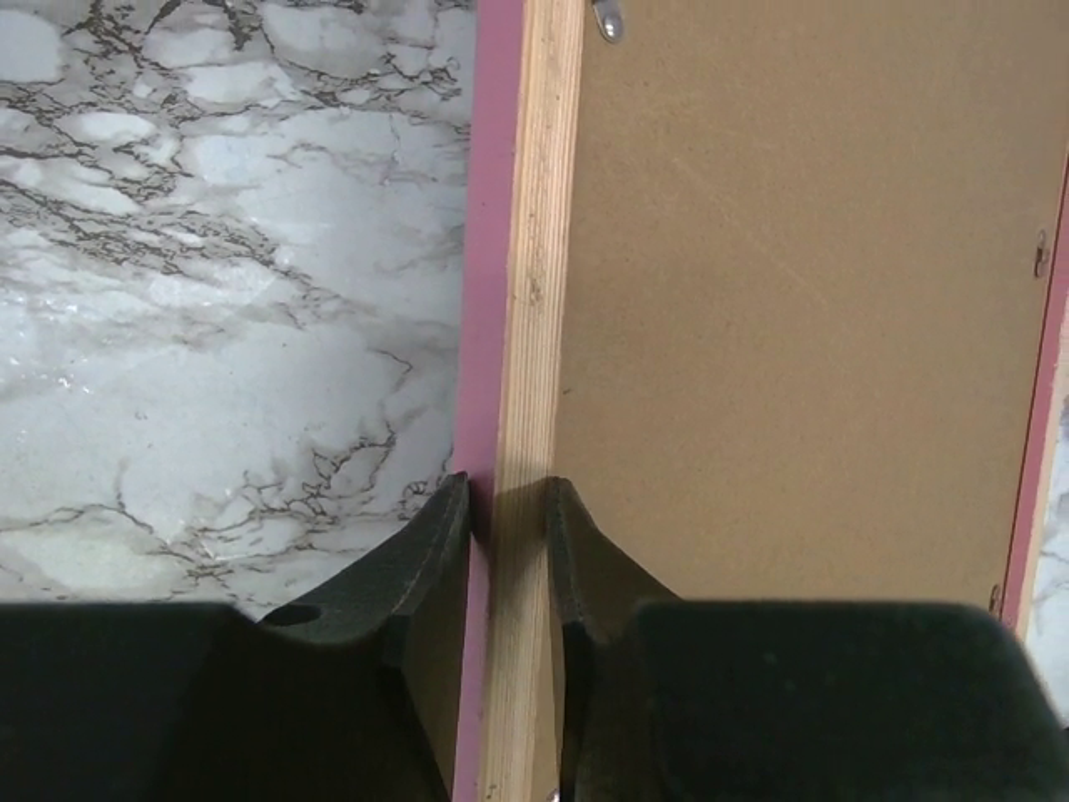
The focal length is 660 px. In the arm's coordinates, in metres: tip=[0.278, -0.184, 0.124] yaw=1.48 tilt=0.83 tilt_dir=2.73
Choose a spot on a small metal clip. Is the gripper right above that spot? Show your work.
Small metal clip: pixel (613, 25)
Going straight down, the gripper lands at: (510, 491)
Offset right in the picture ≈ 0.029 m
Offset up in the picture ≈ 0.109 m
Picture right, in the arm's axes = (cos(yaw), sin(yaw)) = (cos(1.48), sin(1.48)) = (0.091, 0.996)
Picture up, in the arm's axes = (-sin(yaw), cos(yaw)) = (-0.996, 0.091)
Move = offset right * picture right + offset up * picture up = 0.029 * (0.091, 0.996) + 0.109 * (-0.996, 0.091) = (-0.106, 0.039) m
New position = tip + move = (0.278, -0.184) + (-0.106, 0.039) = (0.172, -0.145) m
Distance to move = sqrt((-0.106)^2 + 0.039^2) = 0.113 m
Lined up (within 0.02 m)? 0.113 >= 0.02, so no
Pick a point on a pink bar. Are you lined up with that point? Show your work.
Pink bar: pixel (498, 40)
Going straight down, the gripper lands at: (510, 491)
Offset right in the picture ≈ -0.003 m
Offset up in the picture ≈ 0.095 m
Picture right, in the arm's axes = (cos(yaw), sin(yaw)) = (cos(1.48), sin(1.48)) = (0.091, 0.996)
Picture up, in the arm's axes = (-sin(yaw), cos(yaw)) = (-0.996, 0.091)
Move = offset right * picture right + offset up * picture up = -0.003 * (0.091, 0.996) + 0.095 * (-0.996, 0.091) = (-0.095, 0.006) m
New position = tip + move = (0.278, -0.184) + (-0.095, 0.006) = (0.183, -0.178) m
Distance to move = sqrt((-0.095)^2 + 0.006^2) = 0.095 m
Lined up (within 0.02 m)? 0.095 >= 0.02, so no
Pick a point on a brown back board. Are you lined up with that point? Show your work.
Brown back board: pixel (819, 182)
Going straight down, the gripper lands at: (510, 491)
Offset right in the picture ≈ 0.106 m
Offset up in the picture ≈ 0.082 m
Picture right, in the arm's axes = (cos(yaw), sin(yaw)) = (cos(1.48), sin(1.48)) = (0.091, 0.996)
Picture up, in the arm's axes = (-sin(yaw), cos(yaw)) = (-0.996, 0.091)
Move = offset right * picture right + offset up * picture up = 0.106 * (0.091, 0.996) + 0.082 * (-0.996, 0.091) = (-0.072, 0.113) m
New position = tip + move = (0.278, -0.184) + (-0.072, 0.113) = (0.206, -0.071) m
Distance to move = sqrt((-0.072)^2 + 0.113^2) = 0.134 m
Lined up (within 0.02 m)? 0.134 >= 0.02, so no
